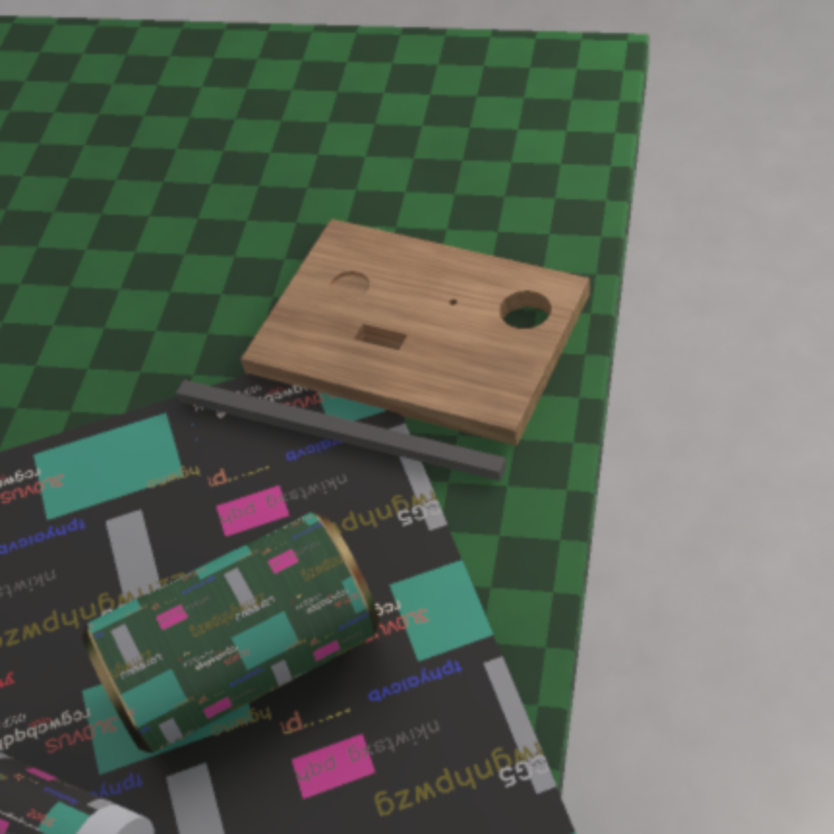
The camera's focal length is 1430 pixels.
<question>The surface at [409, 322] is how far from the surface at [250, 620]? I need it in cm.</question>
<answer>23.3cm</answer>
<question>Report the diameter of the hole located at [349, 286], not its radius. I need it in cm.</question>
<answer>2.4cm</answer>
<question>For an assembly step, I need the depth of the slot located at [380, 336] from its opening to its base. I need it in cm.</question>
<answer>0.9cm</answer>
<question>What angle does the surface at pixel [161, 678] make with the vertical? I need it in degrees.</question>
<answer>49°</answer>
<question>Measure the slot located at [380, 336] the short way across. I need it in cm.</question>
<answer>1.2cm</answer>
